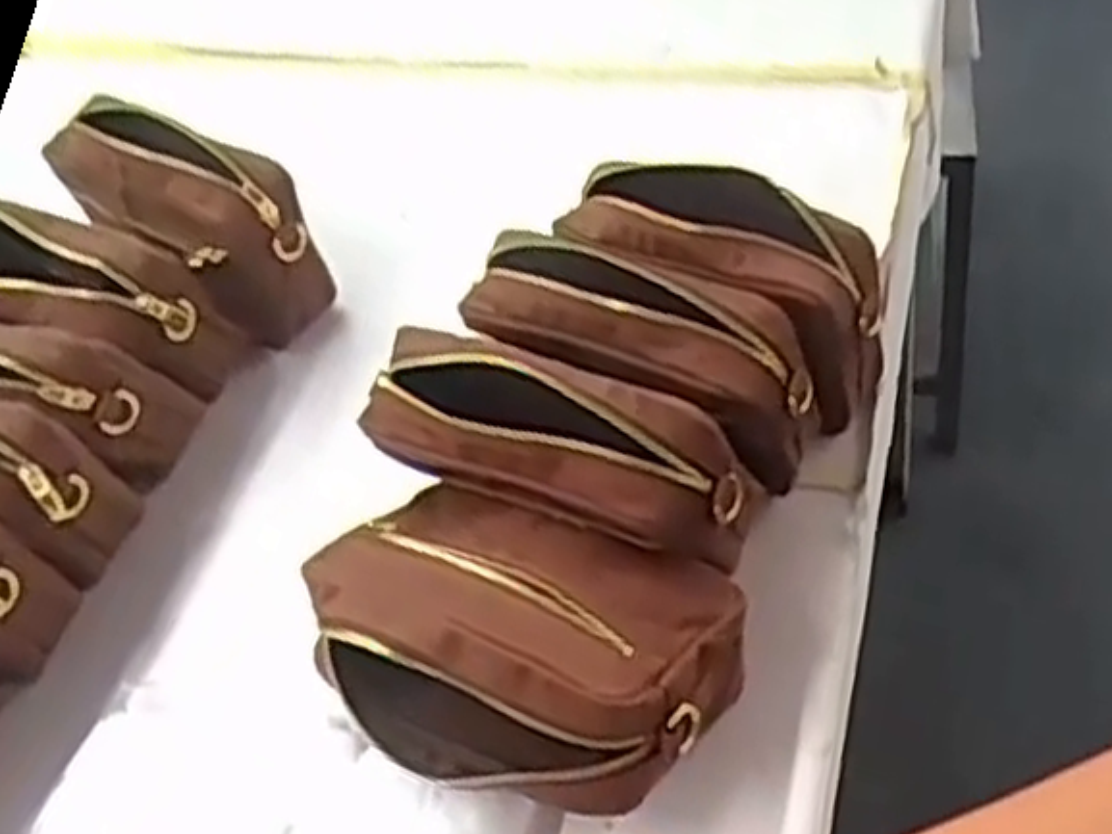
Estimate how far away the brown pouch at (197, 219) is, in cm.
86.8
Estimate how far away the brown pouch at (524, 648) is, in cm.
62.6
